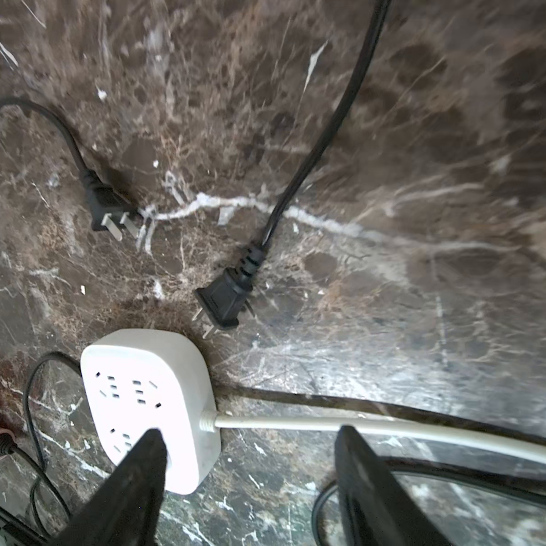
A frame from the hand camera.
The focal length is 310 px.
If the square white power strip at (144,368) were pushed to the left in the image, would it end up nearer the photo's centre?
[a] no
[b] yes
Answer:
[a]
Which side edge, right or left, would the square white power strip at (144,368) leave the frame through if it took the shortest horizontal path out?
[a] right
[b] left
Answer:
[b]
